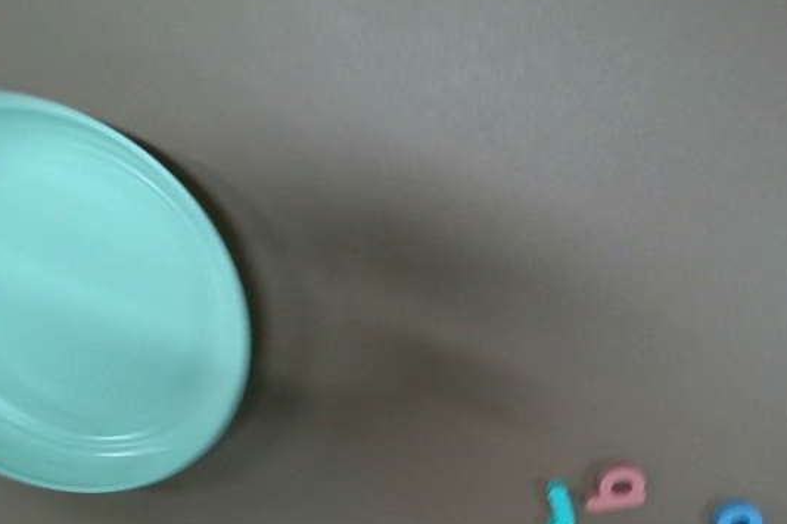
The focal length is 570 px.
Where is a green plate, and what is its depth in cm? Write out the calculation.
Location: (62, 295)
Endpoints: (82, 114), (82, 492)
Span in pixels = 492 - 114 = 378 px
Actual span ~ 19.2 cm
Distance = focal length * actual span / span in pixels = 570 * 19.2 / 378 = 29.0 cm
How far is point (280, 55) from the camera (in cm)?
25.1
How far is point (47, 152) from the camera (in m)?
0.264
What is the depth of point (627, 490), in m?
0.315
